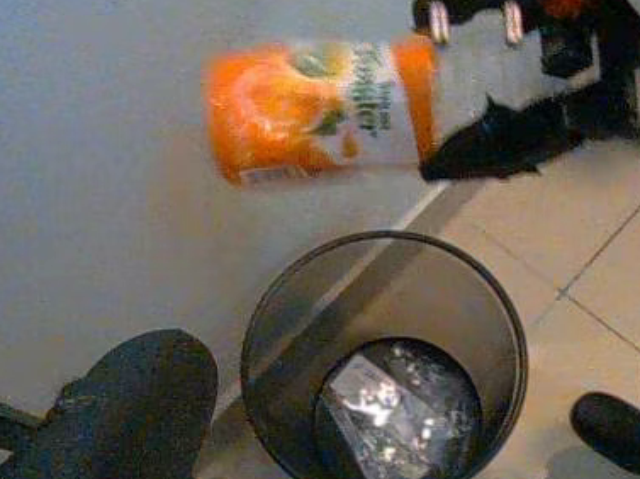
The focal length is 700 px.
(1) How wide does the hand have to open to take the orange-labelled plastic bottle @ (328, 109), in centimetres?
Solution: 5.0 centimetres
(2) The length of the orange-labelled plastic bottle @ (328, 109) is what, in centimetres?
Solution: 9.1 centimetres
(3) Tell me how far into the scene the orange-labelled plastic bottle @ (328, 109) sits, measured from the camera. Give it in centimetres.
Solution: 25.9 centimetres
